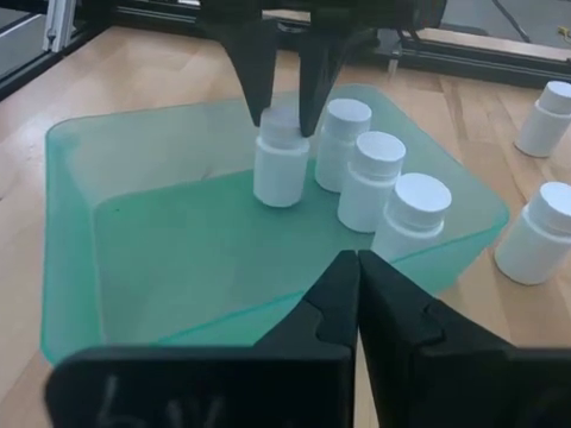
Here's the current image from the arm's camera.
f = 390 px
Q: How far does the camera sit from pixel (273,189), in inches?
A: 12.0
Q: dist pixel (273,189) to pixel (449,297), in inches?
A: 6.0
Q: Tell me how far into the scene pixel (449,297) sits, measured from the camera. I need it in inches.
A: 10.3
